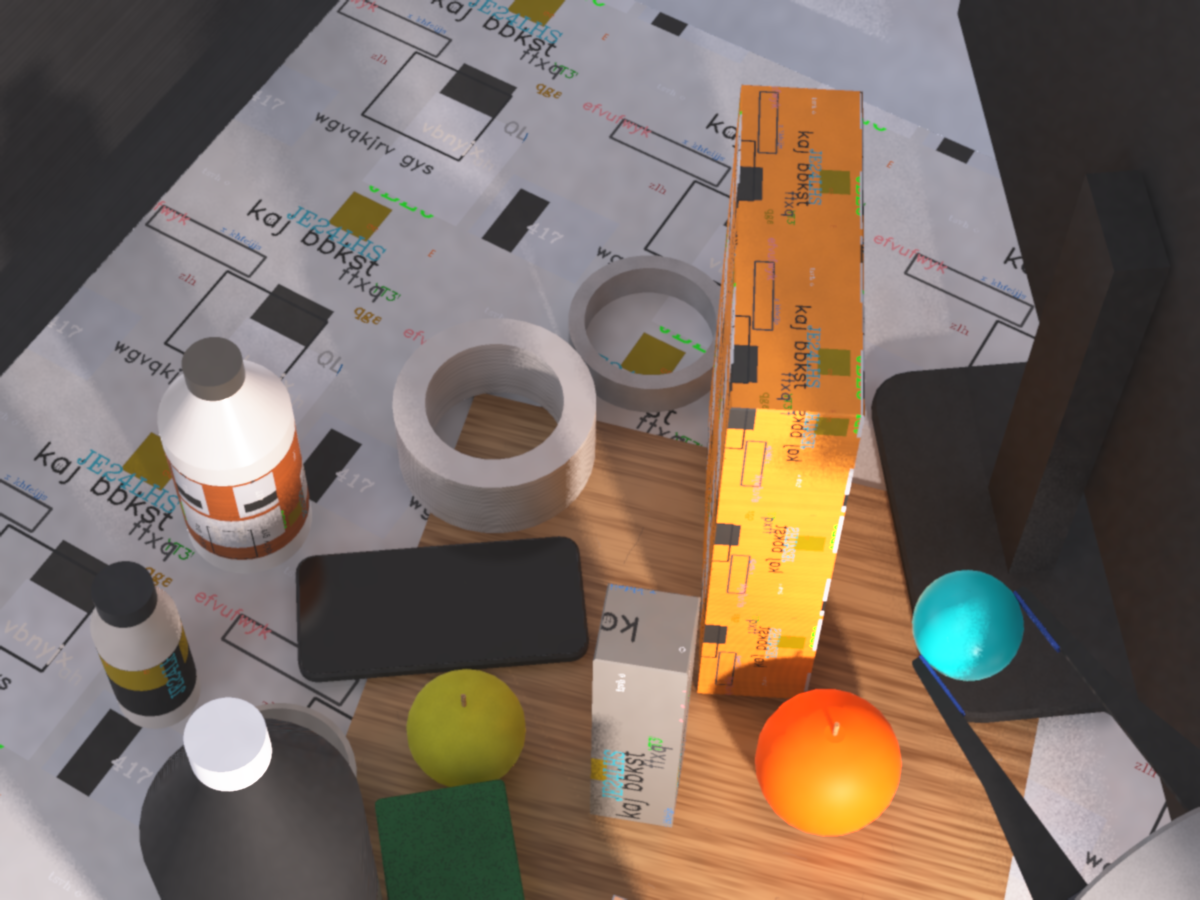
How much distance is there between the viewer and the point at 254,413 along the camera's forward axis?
1092 mm

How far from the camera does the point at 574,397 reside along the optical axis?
118.8cm

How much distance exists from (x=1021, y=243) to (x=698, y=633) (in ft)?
0.913

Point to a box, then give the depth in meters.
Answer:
[783, 388], 0.922 meters

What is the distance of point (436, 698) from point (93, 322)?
34.8 cm

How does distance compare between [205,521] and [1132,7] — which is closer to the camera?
[1132,7]

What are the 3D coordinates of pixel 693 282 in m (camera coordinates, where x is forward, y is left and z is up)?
(1.265, -0.054, 0.097)

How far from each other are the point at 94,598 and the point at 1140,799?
538 millimetres

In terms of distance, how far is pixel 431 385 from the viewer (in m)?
1.198

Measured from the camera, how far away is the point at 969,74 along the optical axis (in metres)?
1.424

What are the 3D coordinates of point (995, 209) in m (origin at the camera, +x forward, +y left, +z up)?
(1.327, -0.241, 0.147)

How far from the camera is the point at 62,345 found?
1264 mm

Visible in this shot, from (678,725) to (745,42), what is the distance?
662 mm

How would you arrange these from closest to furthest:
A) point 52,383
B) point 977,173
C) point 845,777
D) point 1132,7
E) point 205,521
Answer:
point 1132,7, point 845,777, point 205,521, point 52,383, point 977,173

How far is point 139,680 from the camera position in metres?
1.086

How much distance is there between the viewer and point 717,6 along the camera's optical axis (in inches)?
59.24

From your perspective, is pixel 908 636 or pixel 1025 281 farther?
pixel 1025 281

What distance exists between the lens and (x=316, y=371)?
4.122 feet
